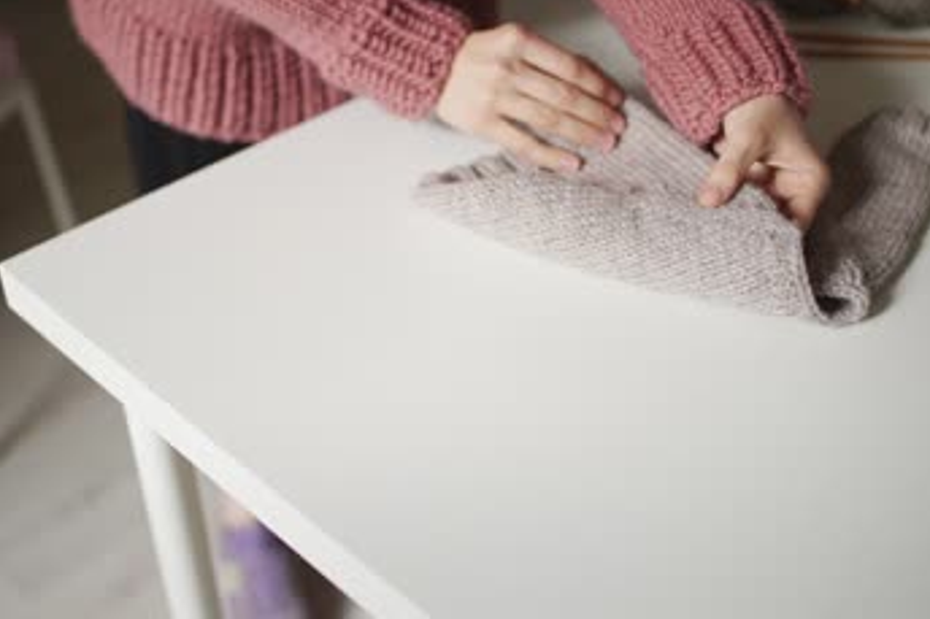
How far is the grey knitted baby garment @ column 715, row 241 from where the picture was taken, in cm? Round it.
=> 121
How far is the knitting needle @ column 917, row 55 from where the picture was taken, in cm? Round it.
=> 150
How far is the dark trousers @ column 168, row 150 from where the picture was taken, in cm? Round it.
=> 154
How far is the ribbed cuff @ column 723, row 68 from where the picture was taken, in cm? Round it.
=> 131
